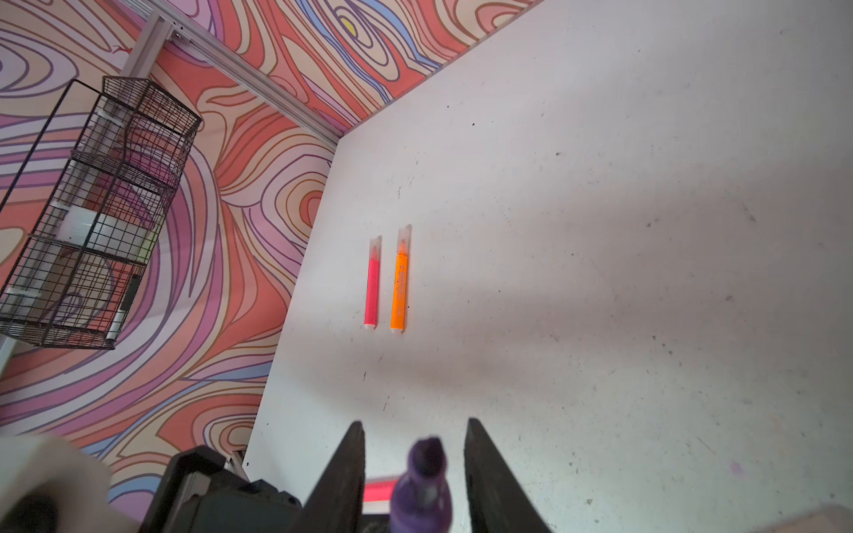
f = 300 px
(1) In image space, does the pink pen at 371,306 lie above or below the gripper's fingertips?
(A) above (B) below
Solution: (A) above
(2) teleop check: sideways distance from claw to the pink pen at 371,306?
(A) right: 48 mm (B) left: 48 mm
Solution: (B) left: 48 mm
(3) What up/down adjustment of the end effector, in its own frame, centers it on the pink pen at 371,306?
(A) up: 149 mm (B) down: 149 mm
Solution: (B) down: 149 mm
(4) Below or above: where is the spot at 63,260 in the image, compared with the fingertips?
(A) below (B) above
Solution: (B) above
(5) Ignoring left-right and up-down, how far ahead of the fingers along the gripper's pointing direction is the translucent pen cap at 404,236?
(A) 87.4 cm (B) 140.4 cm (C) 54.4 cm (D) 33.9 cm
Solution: (D) 33.9 cm
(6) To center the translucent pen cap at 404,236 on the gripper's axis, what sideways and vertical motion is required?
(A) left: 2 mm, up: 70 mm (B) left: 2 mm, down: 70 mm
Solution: (B) left: 2 mm, down: 70 mm
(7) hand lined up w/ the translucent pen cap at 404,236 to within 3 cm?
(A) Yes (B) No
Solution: (B) No
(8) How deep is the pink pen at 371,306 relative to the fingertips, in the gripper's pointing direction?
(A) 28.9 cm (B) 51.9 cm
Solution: (A) 28.9 cm
